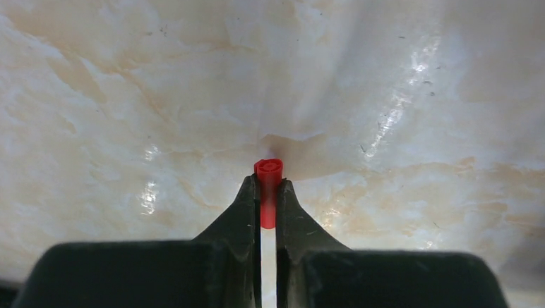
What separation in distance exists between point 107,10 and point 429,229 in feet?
0.63

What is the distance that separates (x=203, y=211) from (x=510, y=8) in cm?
17.0

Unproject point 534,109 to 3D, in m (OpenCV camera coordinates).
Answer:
(0.110, -0.019, 0.128)

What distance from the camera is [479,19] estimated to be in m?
0.11

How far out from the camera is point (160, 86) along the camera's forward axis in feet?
0.46

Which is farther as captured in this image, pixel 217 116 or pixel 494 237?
pixel 494 237

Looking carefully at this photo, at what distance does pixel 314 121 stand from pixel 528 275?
16.8 cm

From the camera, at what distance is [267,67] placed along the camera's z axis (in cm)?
12.9

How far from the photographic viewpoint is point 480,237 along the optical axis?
172mm

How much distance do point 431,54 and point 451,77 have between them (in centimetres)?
1.4

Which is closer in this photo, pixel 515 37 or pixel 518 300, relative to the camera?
pixel 515 37

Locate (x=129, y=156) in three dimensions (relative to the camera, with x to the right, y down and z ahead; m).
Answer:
(-0.078, 0.001, 0.164)

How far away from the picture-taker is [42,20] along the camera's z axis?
0.13 meters

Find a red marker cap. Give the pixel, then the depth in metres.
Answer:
[268,190], 0.138 metres

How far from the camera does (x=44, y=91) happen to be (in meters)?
0.15

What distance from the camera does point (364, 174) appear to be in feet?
0.51

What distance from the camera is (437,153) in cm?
14.4

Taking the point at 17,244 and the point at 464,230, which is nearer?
the point at 464,230
